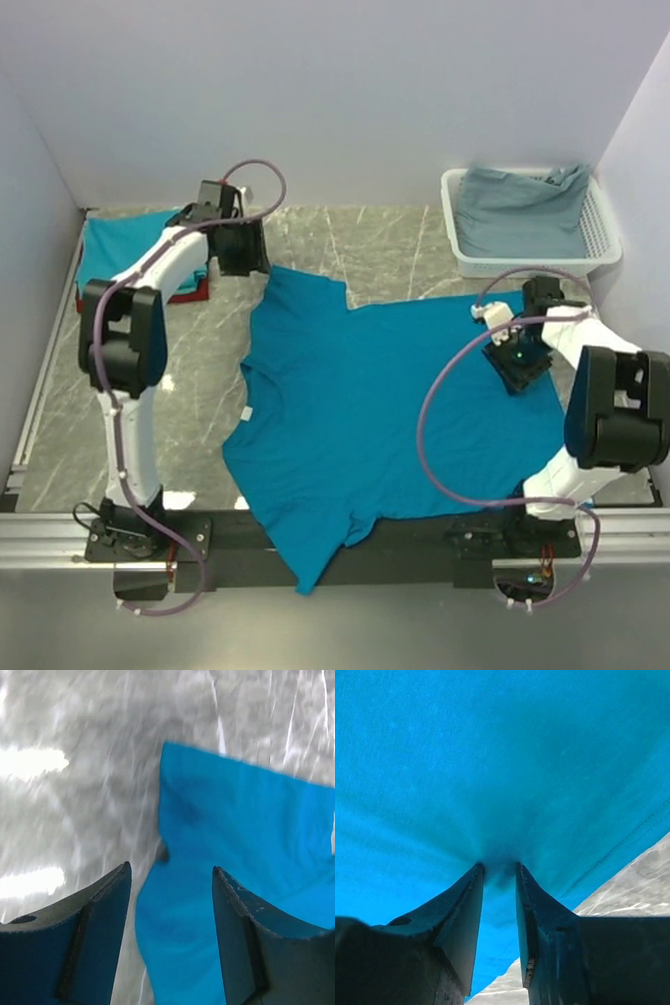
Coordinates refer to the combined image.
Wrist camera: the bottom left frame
L/R of the sleeve at (239, 824) w.r.t. gripper	right
distance camera to the sleeve at (239, 824) (inches)	9
